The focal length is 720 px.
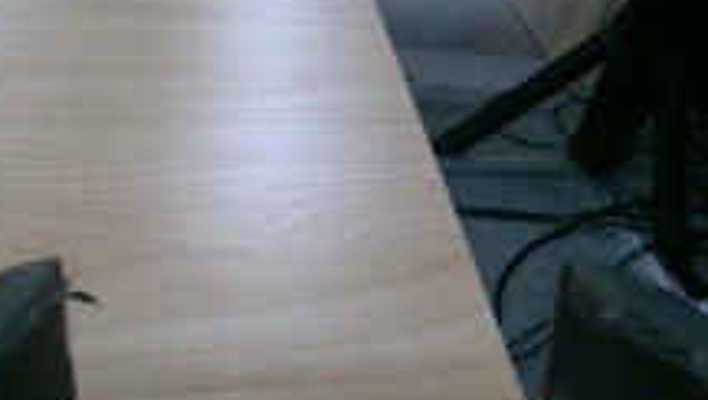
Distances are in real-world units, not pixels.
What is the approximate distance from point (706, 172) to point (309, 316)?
1.25m

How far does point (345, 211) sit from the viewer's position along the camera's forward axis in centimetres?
20.8

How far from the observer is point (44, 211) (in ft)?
0.62

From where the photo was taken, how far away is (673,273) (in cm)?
113.7

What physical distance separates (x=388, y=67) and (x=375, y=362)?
0.15 meters

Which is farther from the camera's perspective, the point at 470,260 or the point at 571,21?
the point at 571,21

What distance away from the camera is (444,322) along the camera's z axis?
0.18 m

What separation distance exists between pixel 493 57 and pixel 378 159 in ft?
5.30

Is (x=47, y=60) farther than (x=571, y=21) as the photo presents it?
No

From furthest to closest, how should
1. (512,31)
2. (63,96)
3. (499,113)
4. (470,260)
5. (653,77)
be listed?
(512,31)
(499,113)
(653,77)
(63,96)
(470,260)

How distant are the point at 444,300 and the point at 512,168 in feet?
4.01

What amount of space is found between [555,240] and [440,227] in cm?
105.3

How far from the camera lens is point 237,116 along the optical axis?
242 millimetres

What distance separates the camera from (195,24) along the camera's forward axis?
11.61 inches

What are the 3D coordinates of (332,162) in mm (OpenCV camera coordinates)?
(-8, -12, 228)

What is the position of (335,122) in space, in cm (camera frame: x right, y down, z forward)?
(-0.7, -2.6, 24.6)

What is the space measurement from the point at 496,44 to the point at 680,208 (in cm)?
80.3

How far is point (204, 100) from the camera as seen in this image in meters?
0.25

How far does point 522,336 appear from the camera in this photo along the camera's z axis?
1035 mm

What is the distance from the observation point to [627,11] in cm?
123.7

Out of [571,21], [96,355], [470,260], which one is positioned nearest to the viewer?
[96,355]

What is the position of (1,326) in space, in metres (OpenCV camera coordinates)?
(-0.039, 0.014, 0.073)

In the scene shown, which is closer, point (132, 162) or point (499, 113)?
point (132, 162)
